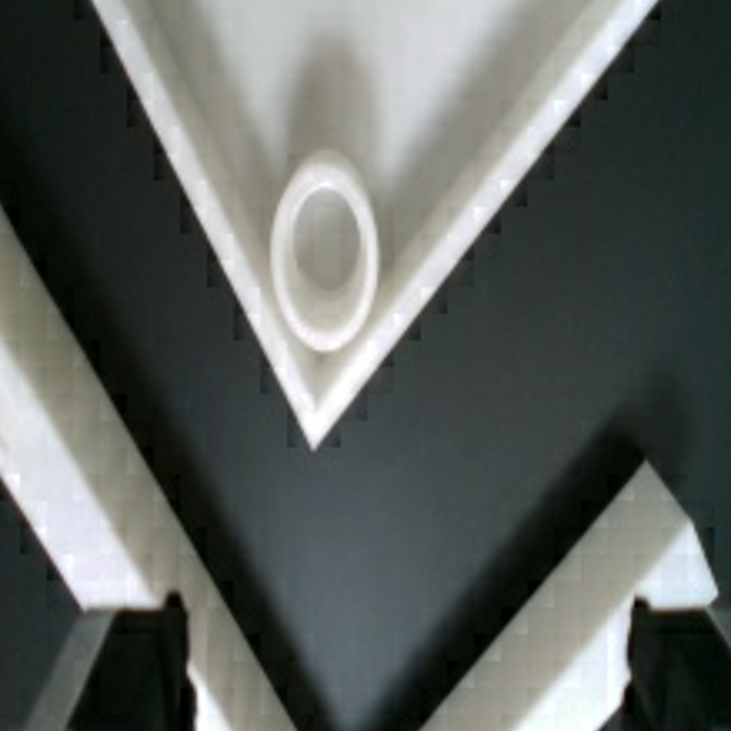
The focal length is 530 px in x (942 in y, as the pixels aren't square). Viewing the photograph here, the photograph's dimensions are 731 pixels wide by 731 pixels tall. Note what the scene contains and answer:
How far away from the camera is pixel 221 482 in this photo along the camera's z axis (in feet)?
0.664

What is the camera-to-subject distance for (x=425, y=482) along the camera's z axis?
0.669 ft

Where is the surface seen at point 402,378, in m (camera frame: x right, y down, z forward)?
(0.014, 0.003, 0.197)

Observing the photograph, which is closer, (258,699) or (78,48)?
(78,48)

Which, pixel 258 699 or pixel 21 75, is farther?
pixel 258 699

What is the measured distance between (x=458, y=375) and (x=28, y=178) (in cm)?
15.5

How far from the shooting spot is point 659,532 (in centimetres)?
18.5

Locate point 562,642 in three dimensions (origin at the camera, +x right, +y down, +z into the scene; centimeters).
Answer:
(7.2, 5.7, 19.2)

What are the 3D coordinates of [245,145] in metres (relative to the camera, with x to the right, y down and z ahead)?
(-0.041, -0.042, 0.180)

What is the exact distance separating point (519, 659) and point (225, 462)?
120 millimetres

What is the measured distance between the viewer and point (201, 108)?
0.177 m

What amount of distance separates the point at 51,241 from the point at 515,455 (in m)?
0.173

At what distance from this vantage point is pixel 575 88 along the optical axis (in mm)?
150

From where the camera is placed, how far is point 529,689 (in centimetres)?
19.3

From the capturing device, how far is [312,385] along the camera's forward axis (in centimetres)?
16.8

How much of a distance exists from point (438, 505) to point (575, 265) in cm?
7.2

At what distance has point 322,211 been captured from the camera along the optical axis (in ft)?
0.600

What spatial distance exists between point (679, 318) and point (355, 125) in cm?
12.7

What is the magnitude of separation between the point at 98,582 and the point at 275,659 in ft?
0.232

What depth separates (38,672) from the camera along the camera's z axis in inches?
8.46
